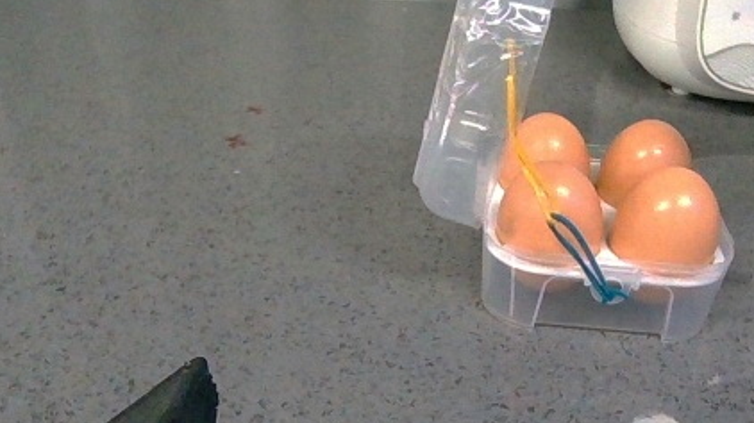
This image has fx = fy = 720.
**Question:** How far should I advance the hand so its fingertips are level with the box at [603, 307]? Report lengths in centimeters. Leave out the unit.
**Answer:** 14.8

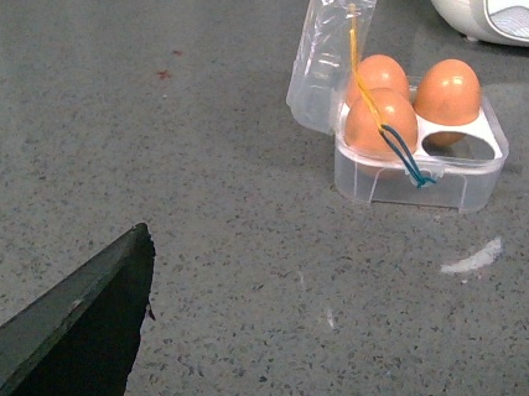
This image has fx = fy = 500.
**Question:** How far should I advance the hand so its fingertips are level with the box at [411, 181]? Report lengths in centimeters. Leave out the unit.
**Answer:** 14.3

